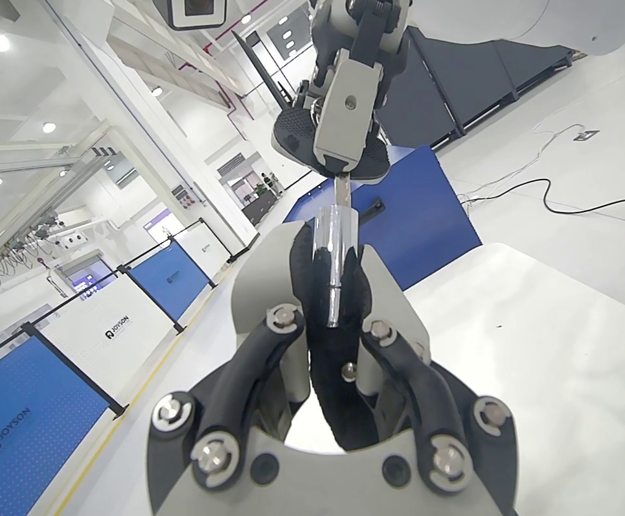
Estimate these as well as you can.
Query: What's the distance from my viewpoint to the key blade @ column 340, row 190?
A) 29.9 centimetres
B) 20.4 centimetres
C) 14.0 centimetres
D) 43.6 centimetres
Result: C)
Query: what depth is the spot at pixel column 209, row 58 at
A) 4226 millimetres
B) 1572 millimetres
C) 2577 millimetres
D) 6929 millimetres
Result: D)
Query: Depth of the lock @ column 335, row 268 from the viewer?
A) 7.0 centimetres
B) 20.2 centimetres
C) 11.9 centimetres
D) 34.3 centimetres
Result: C)
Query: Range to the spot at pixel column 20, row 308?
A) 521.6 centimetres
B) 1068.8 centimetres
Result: A)
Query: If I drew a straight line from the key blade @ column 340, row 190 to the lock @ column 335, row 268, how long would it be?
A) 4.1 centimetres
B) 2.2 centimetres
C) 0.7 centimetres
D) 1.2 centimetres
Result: A)
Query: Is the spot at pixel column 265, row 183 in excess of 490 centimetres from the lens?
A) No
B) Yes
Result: B)
